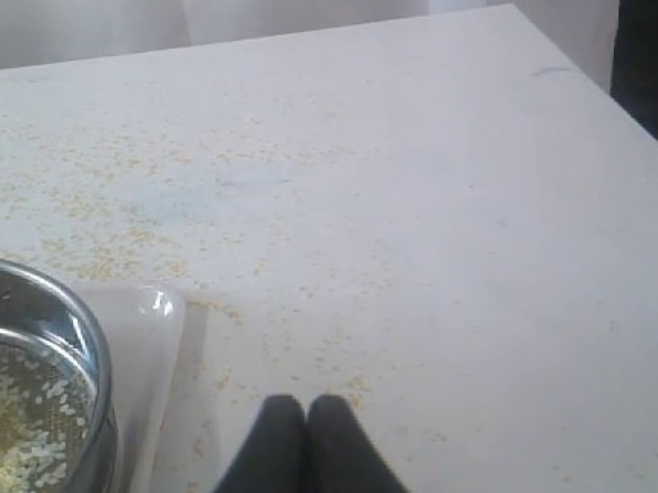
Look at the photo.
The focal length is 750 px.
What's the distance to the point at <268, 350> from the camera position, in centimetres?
Roughly 36.0 cm.
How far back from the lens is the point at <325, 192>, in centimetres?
Depth: 47.3 cm.
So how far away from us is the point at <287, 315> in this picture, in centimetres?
It's roughly 38.0 cm from the lens.
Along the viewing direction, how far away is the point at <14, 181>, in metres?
Roughly 0.516 m.
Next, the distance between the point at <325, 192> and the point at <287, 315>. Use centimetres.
approx 11.8 cm
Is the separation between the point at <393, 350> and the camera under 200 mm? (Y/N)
N.
